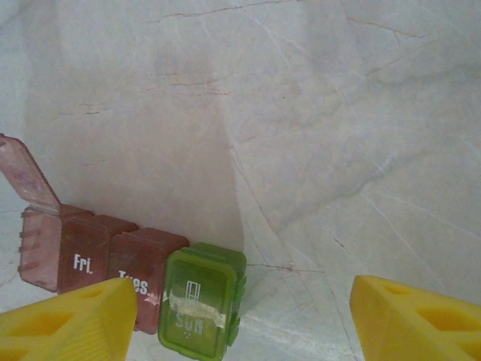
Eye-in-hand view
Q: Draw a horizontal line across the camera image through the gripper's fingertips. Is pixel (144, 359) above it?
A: No
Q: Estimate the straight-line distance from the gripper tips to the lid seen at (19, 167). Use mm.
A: ~107mm
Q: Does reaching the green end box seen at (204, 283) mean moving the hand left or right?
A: Left
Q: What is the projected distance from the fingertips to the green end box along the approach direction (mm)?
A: ~15mm
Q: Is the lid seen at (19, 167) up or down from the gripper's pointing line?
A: Up
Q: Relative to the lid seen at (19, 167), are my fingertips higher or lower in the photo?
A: Lower
